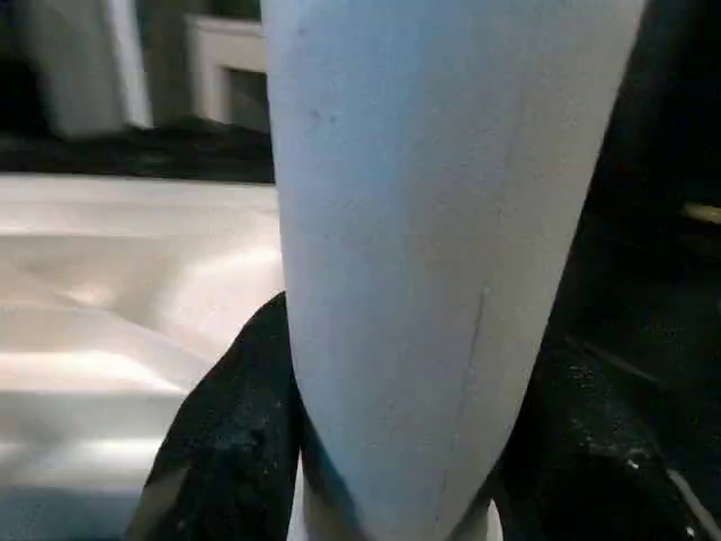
From the camera, how far is the leg located at (x=441, y=225), in mm? Reply in plain English.
Answer: I'd say 49 mm.
In three-dimensional space, how far apart are the leg located at (x=441, y=225) and the surface at (x=466, y=145), in mm? Reply in plain English.
Answer: My estimate is 9 mm.
I'd like to know the distance between the surface at (x=327, y=177) and the surface at (x=239, y=387). In mm, please. Reply in plain English.
Answer: The distance is about 37 mm.
